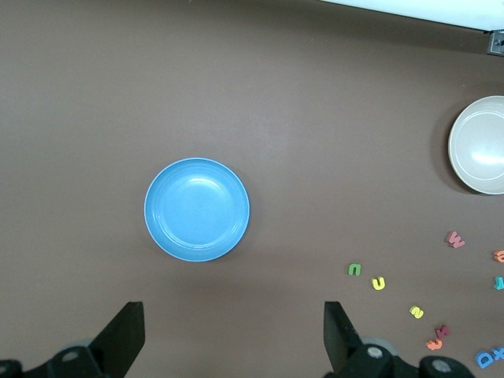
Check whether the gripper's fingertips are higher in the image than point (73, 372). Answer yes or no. Yes.
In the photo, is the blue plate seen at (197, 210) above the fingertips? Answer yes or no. Yes.
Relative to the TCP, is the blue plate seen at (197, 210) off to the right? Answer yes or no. No.
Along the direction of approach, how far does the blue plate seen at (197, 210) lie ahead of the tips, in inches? Still 17.0 inches.
